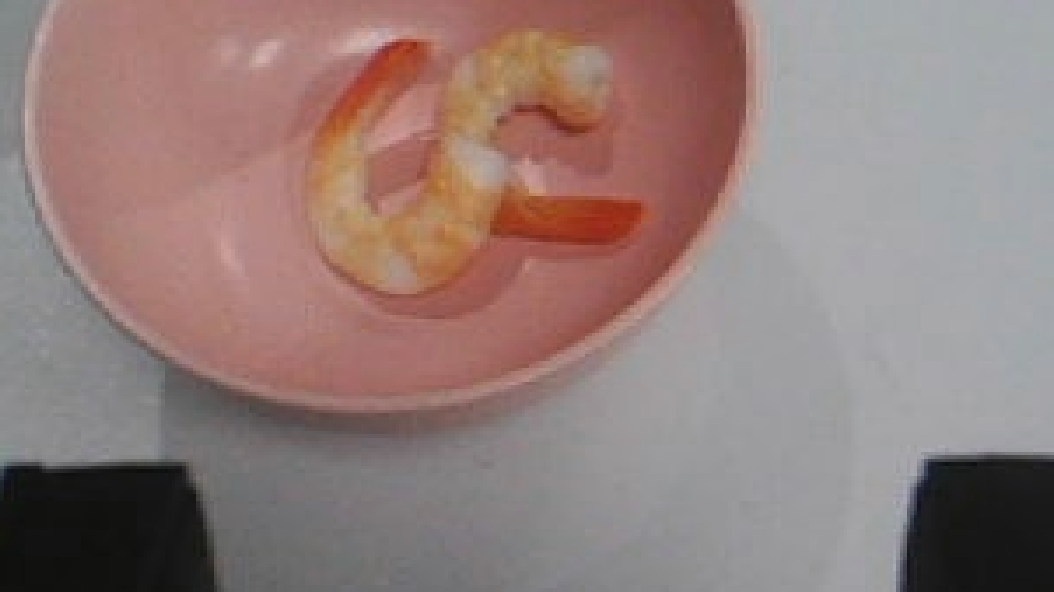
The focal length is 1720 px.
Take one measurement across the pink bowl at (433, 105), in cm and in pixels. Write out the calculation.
Actual size ≈ 13.1 cm
Endpoints: (26, 105), (754, 105)
Size in pixels = 754 - 26 = 728 px
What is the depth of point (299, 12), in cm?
36.5
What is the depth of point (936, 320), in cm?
35.1
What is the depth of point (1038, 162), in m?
0.37
